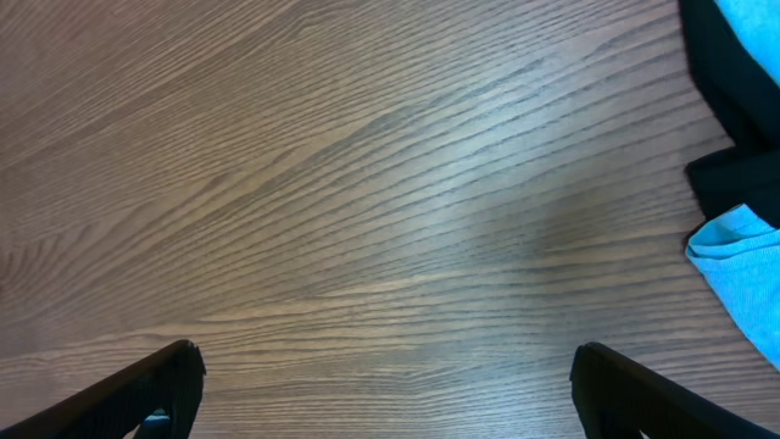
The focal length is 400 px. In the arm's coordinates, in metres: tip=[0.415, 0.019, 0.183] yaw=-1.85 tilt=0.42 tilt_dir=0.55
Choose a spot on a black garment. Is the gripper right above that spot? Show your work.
Black garment: pixel (735, 176)
Where the gripper would land: (475, 229)
Offset right in the picture ≈ 0.133 m
Offset up in the picture ≈ 0.041 m
Picture right, in the arm's axes = (cos(yaw), sin(yaw)) = (cos(-1.85), sin(-1.85)) = (-0.276, -0.961)
Picture up, in the arm's axes = (-sin(yaw), cos(yaw)) = (0.961, -0.276)
Move = offset right × picture right + offset up × picture up = 0.133 × (-0.276, -0.961) + 0.041 × (0.961, -0.276) = (0.003, -0.139) m
Goal = tip + move = (0.415, 0.019) + (0.003, -0.139) = (0.418, -0.120) m
Distance to move = √(0.003² + (-0.139)²) = 0.139 m
Lined up (within 0.02 m)? 0.139 ≥ 0.02, so no
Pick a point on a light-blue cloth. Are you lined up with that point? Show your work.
Light-blue cloth: pixel (733, 250)
Where the gripper would land: (475, 229)
Offset right in the picture ≈ 0.137 m
Offset up in the picture ≈ 0.003 m
Picture right, in the arm's axes = (cos(yaw), sin(yaw)) = (cos(-1.85), sin(-1.85)) = (-0.276, -0.961)
Picture up, in the arm's axes = (-sin(yaw), cos(yaw)) = (0.961, -0.276)
Move = offset right × picture right + offset up × picture up = 0.137 × (-0.276, -0.961) + 0.003 × (0.961, -0.276) = (-0.035, -0.132) m
Goal = tip + move = (0.415, 0.019) + (-0.035, -0.132) = (0.380, -0.113) m
Distance to move = √((-0.035)² + (-0.132)²) = 0.137 m
Lined up (within 0.02 m)? 0.137 ≥ 0.02, so no
